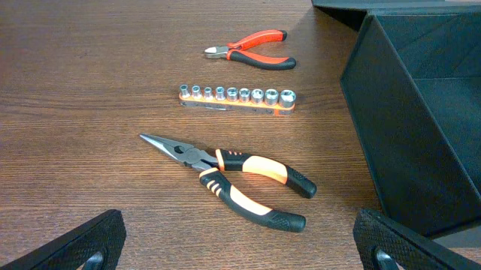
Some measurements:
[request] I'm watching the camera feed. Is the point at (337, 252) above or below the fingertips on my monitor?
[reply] below
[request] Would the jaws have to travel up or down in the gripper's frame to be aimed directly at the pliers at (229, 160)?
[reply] down
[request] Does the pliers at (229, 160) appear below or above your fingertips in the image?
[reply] above
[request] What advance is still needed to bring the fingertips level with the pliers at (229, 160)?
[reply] 0.11 meters
